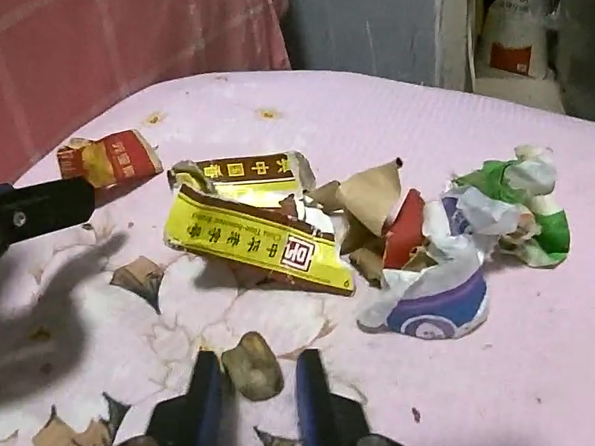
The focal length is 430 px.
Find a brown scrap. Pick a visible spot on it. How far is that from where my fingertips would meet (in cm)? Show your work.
Where the fingertips would meet: at (257, 377), depth ≈ 12.9 cm
Brown scrap: at (256, 375), depth ≈ 11.8 cm
Ahead = object depth - fingertip depth = 11.8 - 12.9 = -1.1 cm
Right of the fingertips ≈ -0.1 cm
Down from the fingertips ≈ -0.4 cm
Distance = √(ahead² + right² + down²) = √((-1.1)² + (-0.1)² + (-0.4)²) = 1.2 cm
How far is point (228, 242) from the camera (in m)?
0.141
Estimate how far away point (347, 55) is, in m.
0.592
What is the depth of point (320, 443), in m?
0.082
